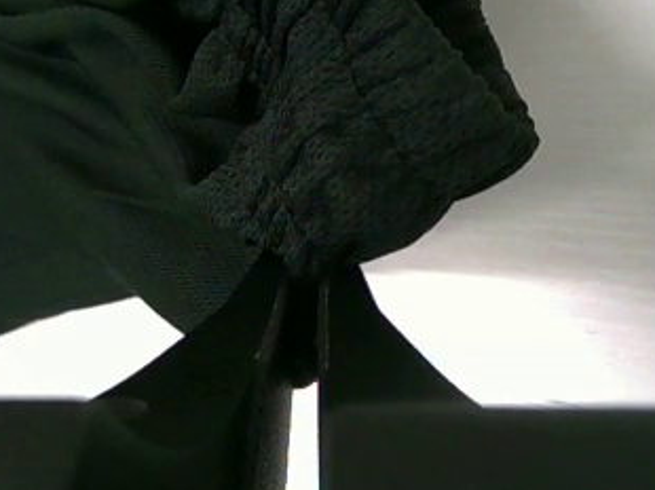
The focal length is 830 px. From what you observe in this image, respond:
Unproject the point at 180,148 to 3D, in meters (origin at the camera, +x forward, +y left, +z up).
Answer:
(0.212, 0.038, 0.025)

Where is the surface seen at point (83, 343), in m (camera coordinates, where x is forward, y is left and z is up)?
(0.365, 0.105, -0.042)

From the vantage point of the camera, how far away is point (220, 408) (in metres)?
0.076

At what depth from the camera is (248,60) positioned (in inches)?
7.20

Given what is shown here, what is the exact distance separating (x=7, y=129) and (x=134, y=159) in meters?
0.064

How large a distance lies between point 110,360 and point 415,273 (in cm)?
17.2

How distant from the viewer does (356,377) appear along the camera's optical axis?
0.281ft

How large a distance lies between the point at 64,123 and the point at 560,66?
0.533 feet

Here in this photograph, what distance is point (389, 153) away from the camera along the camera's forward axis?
143 mm

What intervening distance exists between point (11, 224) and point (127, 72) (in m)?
0.123

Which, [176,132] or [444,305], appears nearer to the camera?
[176,132]

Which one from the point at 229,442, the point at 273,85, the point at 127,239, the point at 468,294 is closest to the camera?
the point at 229,442

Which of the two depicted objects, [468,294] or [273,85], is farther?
[468,294]

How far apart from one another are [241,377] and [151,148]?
0.522 ft

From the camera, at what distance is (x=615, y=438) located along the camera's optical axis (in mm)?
33

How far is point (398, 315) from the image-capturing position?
252 millimetres

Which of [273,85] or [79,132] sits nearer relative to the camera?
[273,85]

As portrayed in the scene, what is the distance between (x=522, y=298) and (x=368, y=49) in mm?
102

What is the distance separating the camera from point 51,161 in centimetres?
27.8

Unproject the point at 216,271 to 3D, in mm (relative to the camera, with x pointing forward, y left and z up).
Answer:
(247, 33, -7)

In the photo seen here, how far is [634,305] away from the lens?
203 mm

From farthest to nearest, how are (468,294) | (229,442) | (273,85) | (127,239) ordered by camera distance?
(127,239)
(468,294)
(273,85)
(229,442)

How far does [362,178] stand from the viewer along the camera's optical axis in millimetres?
143
